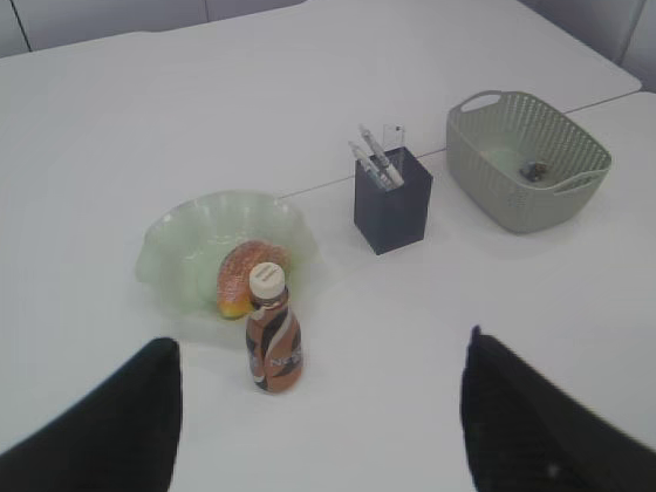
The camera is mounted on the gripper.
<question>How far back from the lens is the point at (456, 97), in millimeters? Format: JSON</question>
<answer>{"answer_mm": 1002}</answer>
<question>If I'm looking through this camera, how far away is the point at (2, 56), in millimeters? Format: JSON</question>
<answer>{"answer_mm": 1155}</answer>
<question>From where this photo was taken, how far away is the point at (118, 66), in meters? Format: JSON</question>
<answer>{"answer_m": 1.086}</answer>
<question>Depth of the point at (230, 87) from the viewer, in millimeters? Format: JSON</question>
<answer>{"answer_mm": 1032}</answer>
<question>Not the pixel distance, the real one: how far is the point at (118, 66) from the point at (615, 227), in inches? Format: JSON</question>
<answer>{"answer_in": 35.3}</answer>
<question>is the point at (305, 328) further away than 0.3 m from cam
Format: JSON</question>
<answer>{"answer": true}</answer>
